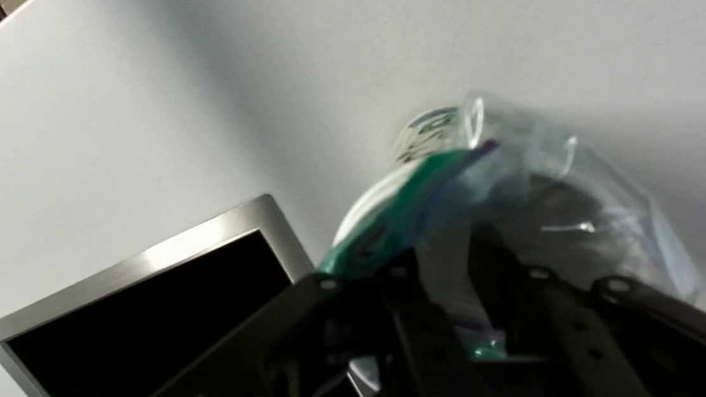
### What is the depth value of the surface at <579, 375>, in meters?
0.081 m

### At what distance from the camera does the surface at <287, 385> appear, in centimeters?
10.1 cm

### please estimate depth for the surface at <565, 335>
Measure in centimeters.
9.4 cm

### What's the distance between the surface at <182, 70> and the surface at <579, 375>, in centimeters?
24.0 cm

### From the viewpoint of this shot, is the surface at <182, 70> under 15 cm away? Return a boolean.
false

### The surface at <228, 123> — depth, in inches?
10.2 in

